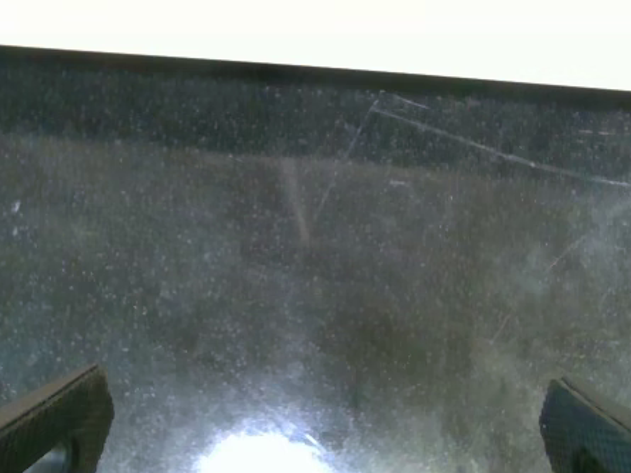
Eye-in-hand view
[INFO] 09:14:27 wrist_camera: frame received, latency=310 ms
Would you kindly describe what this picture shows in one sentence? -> The picture shows a dark, scratched and speckled surface with nothing placed on it, a bright white area along the top, and the tips of two gripper fingers in the lower corners.
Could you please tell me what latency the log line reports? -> 310 ms
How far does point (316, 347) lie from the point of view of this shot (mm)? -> ~359 mm
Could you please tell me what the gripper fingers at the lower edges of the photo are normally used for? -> Grasping and holding objects
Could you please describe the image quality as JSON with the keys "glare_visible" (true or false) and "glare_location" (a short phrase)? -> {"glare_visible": true, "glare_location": "bottom of the image, left of centre"}
